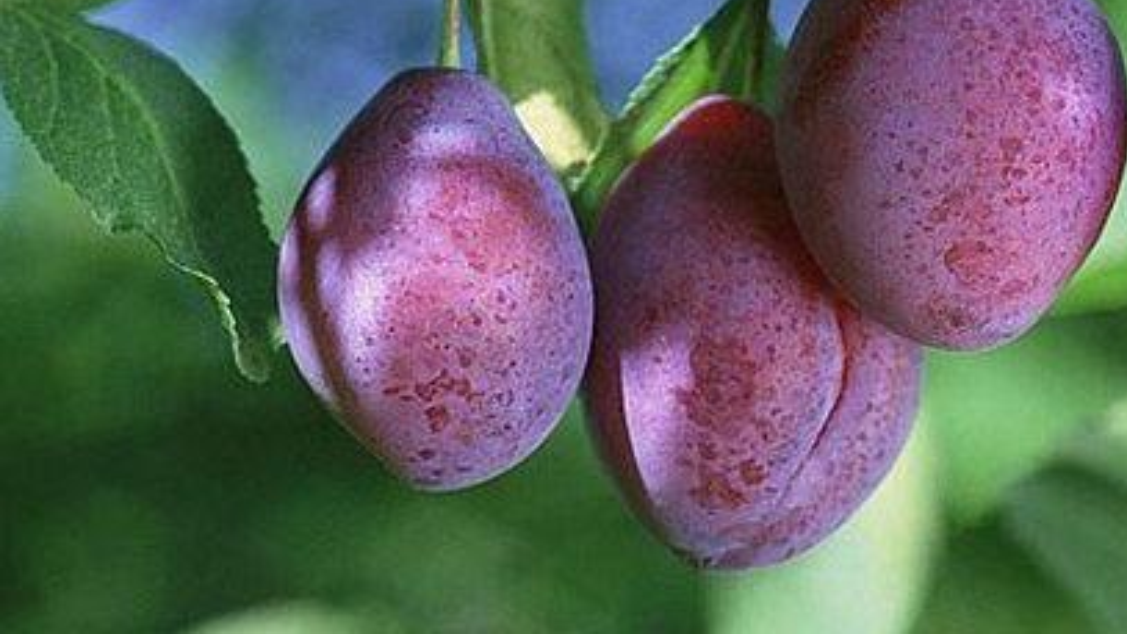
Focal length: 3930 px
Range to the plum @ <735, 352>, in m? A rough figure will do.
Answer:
Depth: 0.44 metres.
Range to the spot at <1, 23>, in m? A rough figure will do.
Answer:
Depth: 0.47 metres.
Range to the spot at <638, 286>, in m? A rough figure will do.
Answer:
Depth: 0.45 metres.
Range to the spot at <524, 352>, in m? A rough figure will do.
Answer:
Depth: 0.42 metres.
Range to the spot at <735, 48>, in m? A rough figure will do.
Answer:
Depth: 0.49 metres.
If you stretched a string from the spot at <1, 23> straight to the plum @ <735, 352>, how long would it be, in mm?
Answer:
Looks like 100 millimetres.
